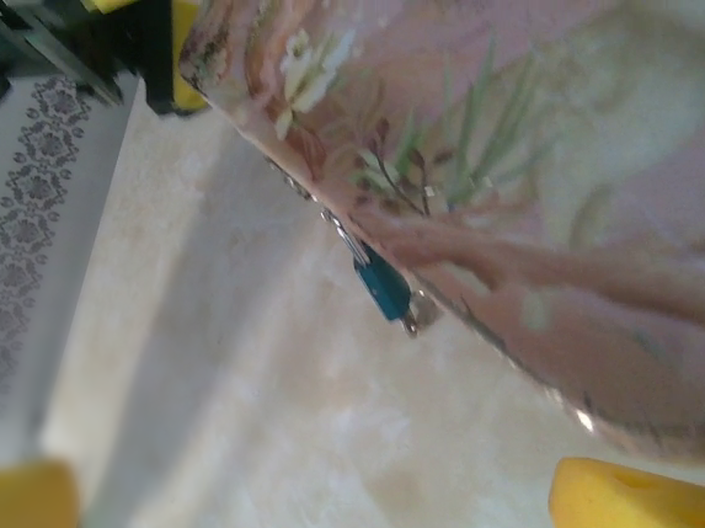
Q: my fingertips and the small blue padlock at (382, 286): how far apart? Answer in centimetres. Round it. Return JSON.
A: {"result_cm": 9}
